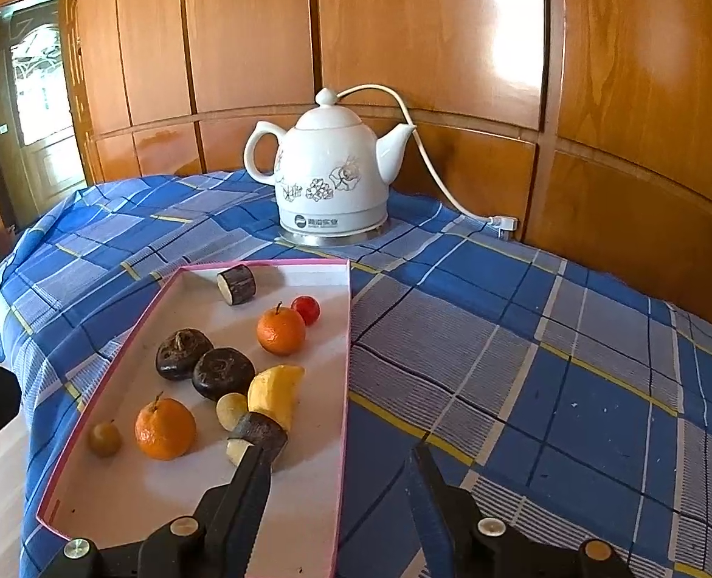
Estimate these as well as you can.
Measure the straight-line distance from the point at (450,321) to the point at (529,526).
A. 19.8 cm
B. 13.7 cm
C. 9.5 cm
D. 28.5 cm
A.
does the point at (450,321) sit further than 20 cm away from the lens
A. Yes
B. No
A.
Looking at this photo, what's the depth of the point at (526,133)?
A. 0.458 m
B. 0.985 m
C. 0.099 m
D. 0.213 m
A.
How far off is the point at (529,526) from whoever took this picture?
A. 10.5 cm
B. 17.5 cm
B.
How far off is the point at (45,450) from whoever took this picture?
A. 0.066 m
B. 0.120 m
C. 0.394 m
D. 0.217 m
D.
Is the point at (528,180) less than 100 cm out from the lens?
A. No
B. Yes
B.
